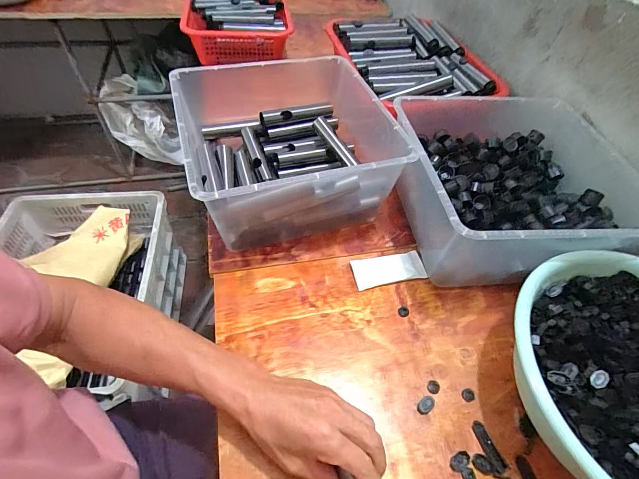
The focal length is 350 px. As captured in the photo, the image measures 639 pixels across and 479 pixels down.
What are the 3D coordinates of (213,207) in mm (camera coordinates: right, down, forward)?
(-138, -41, 455)

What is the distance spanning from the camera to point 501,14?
0.72 meters

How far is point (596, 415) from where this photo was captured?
13.92 inches

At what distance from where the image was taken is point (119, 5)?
1030 mm

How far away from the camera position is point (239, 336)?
445 millimetres

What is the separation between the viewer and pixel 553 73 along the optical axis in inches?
23.90

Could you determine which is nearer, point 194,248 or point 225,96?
point 225,96

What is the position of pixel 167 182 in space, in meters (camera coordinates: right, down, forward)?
(-0.666, -0.249, 1.542)

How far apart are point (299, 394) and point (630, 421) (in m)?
0.34

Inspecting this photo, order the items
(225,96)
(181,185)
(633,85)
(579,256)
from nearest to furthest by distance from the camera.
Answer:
(579,256), (633,85), (225,96), (181,185)

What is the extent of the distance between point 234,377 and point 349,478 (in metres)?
0.14

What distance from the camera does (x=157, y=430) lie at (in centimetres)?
44.2

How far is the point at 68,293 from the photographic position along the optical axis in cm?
35.8

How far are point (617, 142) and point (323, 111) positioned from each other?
462 mm

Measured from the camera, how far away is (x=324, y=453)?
0.30 m

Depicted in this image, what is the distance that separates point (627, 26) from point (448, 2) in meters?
0.51

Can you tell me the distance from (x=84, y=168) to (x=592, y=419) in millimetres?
1860

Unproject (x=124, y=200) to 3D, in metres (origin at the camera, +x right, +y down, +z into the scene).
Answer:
(-0.592, -0.116, 1.070)

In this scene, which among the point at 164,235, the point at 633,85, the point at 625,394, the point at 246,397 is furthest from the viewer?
the point at 164,235

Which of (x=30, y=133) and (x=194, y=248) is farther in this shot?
(x=30, y=133)

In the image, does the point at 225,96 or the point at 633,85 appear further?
the point at 225,96

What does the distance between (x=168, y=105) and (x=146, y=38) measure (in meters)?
0.28

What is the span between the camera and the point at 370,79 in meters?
0.68
